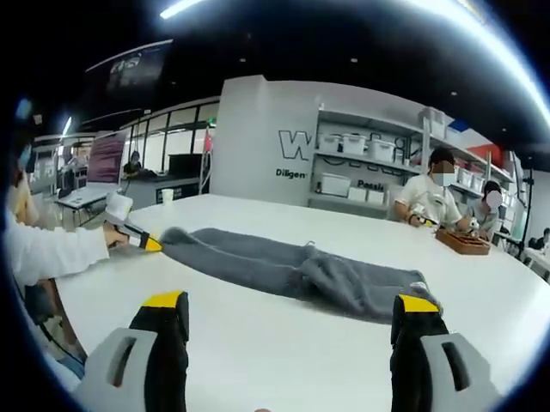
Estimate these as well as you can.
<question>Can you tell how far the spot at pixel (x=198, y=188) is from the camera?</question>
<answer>The camera is 2.86m from the spot at pixel (x=198, y=188).</answer>
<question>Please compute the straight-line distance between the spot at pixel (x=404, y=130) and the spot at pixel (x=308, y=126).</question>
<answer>It comes to 1.47m.</answer>
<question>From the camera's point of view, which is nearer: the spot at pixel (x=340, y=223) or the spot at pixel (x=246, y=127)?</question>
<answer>the spot at pixel (x=340, y=223)</answer>
